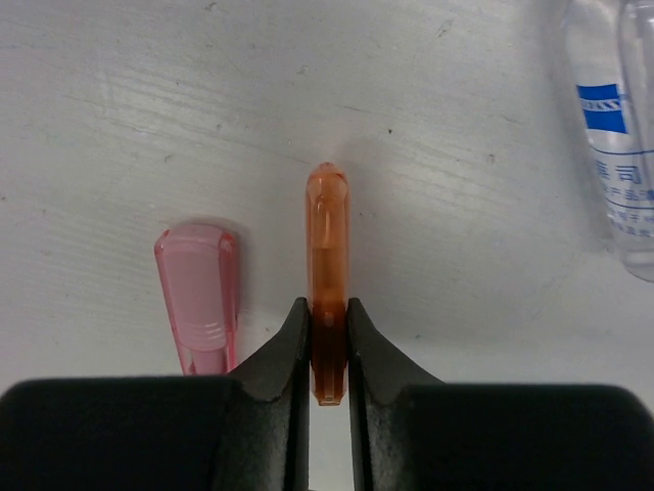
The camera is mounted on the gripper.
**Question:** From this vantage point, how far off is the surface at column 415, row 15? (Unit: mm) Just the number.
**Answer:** 110

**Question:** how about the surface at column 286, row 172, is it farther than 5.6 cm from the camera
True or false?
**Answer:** True

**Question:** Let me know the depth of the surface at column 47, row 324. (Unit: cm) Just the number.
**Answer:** 16.7

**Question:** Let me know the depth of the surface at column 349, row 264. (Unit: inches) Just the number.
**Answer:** 5.9

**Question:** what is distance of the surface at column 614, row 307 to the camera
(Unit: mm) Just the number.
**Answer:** 157

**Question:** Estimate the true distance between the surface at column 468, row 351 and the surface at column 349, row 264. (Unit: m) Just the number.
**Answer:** 0.066

